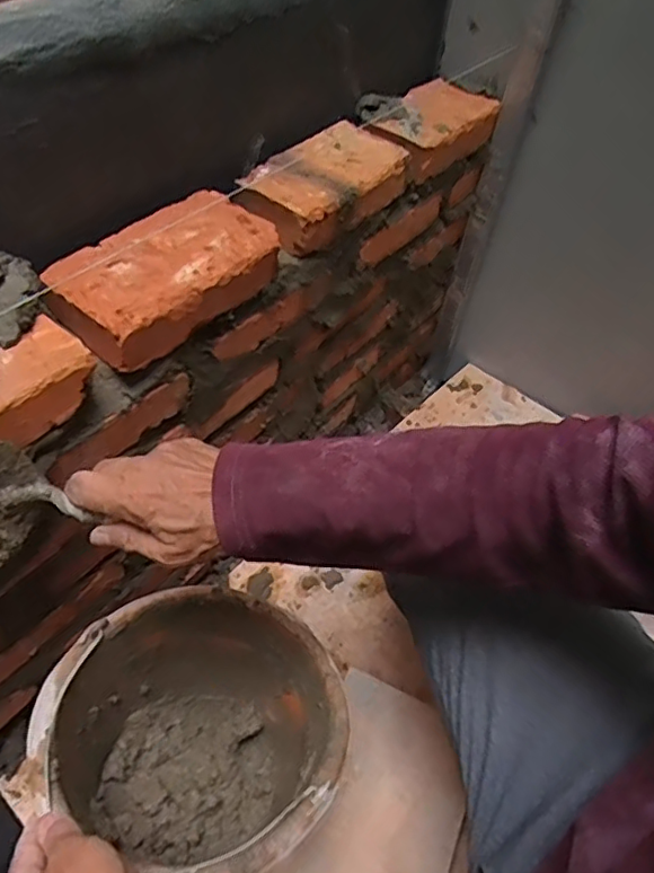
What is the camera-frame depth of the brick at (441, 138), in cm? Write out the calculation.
Edges: (407, 176), (500, 103)
Real size across the view ≈ 14.1 cm
Apparent size = √((500 - 407)² + (176 - 103)²) = 118 px
Focal length ≈ 630 px
Depth = focal length · real size / apparent size = 630 · 14.1 / 118 = 75.3 cm
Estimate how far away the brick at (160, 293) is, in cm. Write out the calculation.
Edges: (64, 327), (272, 224)
Real size across the view ≈ 19.9 cm
Apparent size = √((272 - 64)² + (327 - 224)²) = 232 px
Depth = focal length · real size / apparent size = 630 · 19.9 / 232 = 54.0 cm
